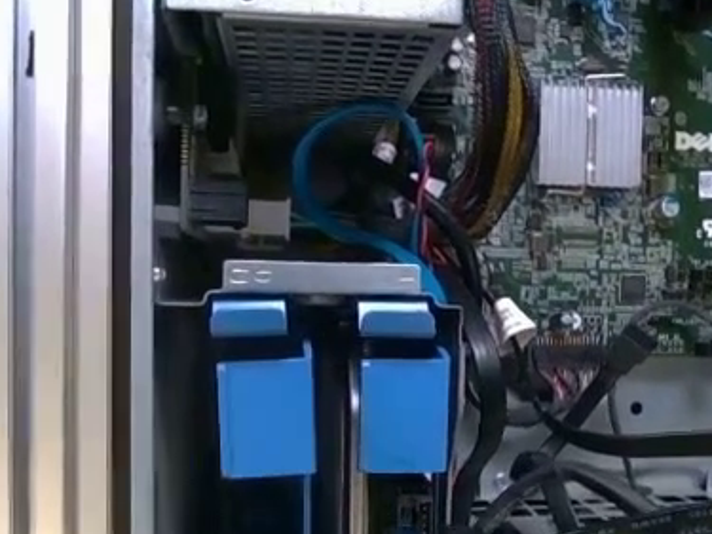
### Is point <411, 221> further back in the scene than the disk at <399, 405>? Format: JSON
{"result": true}

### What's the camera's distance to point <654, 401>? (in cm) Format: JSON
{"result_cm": 32.9}

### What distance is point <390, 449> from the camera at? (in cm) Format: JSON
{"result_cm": 16.6}

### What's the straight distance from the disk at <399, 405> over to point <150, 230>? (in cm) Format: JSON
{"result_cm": 6.5}

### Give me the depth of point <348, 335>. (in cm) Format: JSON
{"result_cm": 17.4}

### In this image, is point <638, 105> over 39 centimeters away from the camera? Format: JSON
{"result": false}

